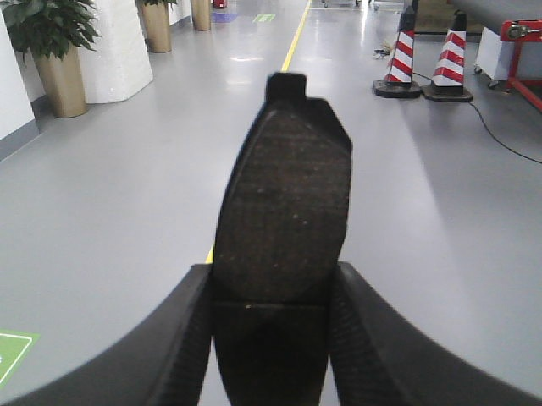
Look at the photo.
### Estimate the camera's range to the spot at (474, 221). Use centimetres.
193.6

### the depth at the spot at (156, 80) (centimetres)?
385.1

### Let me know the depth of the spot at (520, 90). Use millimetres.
3166

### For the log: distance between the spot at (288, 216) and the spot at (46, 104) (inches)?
138.0

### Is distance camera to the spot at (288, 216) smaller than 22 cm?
yep

